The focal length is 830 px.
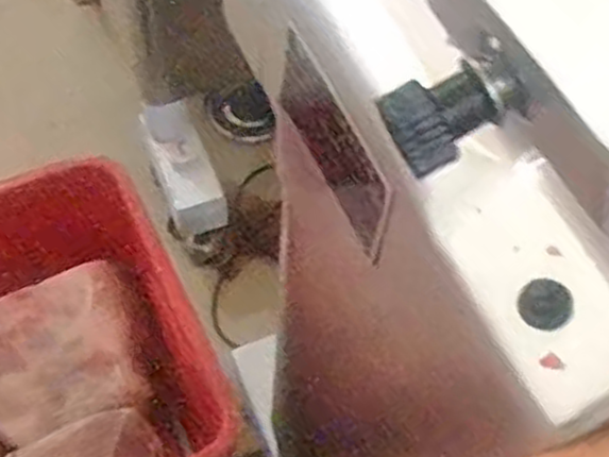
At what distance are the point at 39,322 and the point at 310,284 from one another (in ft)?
1.078

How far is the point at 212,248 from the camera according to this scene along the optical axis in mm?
1433

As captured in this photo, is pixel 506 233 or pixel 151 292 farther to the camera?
pixel 151 292

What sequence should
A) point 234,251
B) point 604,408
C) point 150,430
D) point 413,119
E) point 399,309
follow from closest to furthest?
point 413,119 → point 604,408 → point 399,309 → point 150,430 → point 234,251

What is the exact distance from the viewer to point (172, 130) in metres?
1.343

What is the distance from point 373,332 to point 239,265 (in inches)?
28.27

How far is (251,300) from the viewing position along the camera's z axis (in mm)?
1432

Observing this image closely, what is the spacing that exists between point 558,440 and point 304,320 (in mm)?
428

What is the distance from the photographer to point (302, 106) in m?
0.495

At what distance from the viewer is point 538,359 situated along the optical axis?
1.084 ft

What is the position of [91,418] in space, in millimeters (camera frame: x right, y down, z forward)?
(-219, 195, 843)

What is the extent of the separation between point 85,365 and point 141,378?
6.5 cm

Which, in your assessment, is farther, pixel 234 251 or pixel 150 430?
pixel 234 251

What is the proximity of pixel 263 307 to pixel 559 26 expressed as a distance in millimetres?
1282

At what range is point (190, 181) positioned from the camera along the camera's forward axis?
1.362 meters

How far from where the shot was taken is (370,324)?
29.03 inches

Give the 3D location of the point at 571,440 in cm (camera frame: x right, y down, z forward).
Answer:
(10.2, 8.1, 32.2)

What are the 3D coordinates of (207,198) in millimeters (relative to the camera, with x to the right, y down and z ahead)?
(-162, -51, 1379)

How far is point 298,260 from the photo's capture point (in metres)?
0.697

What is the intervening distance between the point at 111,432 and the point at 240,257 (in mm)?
626

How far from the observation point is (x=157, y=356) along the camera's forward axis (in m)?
0.850

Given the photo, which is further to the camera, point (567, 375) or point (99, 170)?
point (99, 170)

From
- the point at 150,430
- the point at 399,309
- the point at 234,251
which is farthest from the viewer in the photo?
the point at 234,251
